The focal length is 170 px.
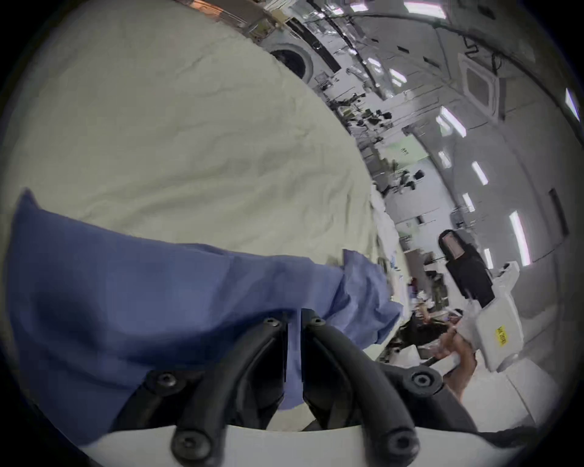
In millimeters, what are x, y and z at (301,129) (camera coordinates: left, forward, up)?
(-19, 312, 212)

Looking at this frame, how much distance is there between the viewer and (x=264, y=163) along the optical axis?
18.7 centimetres

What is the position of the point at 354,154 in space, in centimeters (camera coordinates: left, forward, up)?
(-30.1, 75.0, 38.3)

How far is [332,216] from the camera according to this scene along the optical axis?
28.9cm

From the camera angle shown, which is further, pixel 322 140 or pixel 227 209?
pixel 322 140

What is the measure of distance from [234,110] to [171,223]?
0.16 meters

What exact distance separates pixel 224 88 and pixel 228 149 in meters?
0.12

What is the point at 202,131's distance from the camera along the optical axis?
12.9cm

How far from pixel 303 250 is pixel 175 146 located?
0.17 metres

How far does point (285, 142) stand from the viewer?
24.3 cm

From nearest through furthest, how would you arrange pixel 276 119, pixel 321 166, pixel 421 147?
pixel 276 119, pixel 321 166, pixel 421 147

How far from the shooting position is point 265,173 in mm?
185

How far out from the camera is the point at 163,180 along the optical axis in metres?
0.10

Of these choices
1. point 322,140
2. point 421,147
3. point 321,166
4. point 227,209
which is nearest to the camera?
point 227,209

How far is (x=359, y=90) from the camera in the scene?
16.109 ft

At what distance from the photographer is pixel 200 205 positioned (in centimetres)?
11.6

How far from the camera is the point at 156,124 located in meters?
0.09

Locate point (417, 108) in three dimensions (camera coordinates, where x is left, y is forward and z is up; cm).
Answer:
(-469.5, 423.2, 471.6)

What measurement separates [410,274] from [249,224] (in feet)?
11.90

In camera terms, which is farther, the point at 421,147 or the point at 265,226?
the point at 421,147

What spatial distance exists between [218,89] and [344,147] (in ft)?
1.82

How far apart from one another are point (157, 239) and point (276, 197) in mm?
129

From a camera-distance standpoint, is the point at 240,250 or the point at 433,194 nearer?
the point at 240,250
